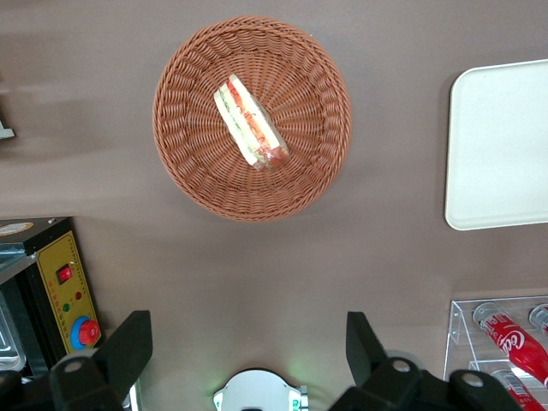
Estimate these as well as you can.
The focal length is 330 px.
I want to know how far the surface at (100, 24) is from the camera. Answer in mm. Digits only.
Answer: 499
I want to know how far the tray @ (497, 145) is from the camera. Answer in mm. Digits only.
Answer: 539
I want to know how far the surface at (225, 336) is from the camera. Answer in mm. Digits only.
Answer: 676
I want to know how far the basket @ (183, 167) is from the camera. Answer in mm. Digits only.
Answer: 527
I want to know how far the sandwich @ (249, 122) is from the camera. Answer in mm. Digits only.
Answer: 444
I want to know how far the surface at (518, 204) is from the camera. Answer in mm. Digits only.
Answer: 571
